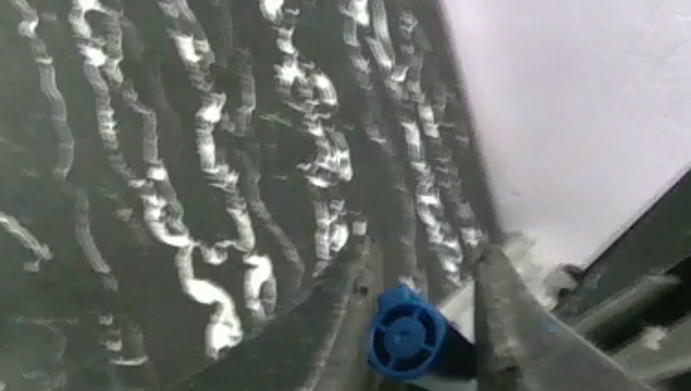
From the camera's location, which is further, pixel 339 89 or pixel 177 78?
pixel 339 89

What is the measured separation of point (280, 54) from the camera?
535mm

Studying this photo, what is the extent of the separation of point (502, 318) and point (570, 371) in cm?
1.9

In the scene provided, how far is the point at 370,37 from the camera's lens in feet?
2.064

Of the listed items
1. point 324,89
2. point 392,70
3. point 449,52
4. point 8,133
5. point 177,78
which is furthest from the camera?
point 449,52

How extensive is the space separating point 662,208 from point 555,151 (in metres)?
0.550

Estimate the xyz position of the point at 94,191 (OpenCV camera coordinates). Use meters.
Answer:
(-0.122, -0.002, 0.407)

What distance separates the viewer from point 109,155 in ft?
1.366

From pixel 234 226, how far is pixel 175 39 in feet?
0.371

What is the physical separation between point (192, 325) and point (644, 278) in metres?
0.285

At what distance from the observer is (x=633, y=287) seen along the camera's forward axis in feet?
0.702

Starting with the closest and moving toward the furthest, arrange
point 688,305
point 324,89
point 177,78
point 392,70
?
point 688,305 → point 177,78 → point 324,89 → point 392,70

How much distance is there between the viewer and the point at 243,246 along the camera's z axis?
1.586 ft

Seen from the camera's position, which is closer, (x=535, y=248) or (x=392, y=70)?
(x=392, y=70)

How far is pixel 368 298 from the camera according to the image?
117 millimetres

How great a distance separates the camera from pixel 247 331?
1.567 ft

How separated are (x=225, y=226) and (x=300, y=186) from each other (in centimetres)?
7.5

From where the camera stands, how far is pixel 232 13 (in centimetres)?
50.5

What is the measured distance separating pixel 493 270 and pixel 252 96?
0.400m

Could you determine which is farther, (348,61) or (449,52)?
(449,52)

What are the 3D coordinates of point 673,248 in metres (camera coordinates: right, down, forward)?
(0.094, 0.015, 0.218)

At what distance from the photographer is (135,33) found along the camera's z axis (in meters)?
0.440

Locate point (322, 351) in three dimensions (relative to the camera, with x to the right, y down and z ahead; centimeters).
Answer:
(-0.2, 1.8, 9.4)
